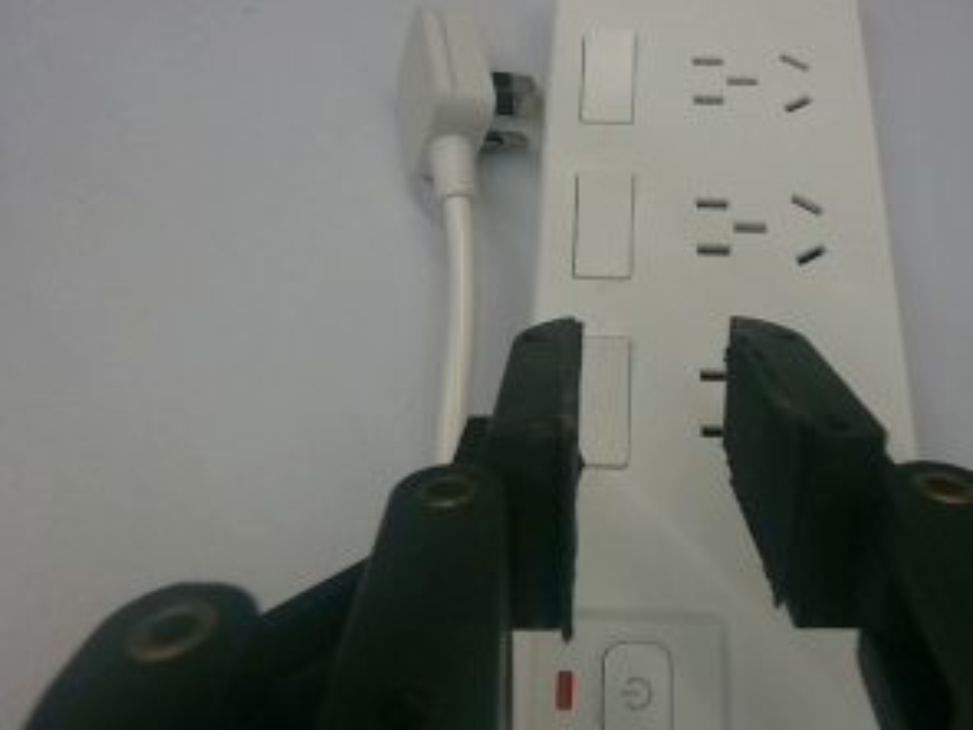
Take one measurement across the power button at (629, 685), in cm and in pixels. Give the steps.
Physical size ~ 1.3 cm
Edges: (603, 685), (672, 685)
Size in the image = 672 - 603 = 69 px
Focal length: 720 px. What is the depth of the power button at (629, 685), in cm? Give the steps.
Distance from the camera = focal length * physical size / size in the image = 720 * 1.3 / 69 = 13.6 cm
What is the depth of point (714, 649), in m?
0.137
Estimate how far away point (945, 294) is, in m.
0.192
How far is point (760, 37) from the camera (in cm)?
19.3
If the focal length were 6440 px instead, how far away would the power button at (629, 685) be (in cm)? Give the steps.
Distance from the camera = focal length * physical size / size in the image = 6440 * 1.3 / 69 = 121.3 cm
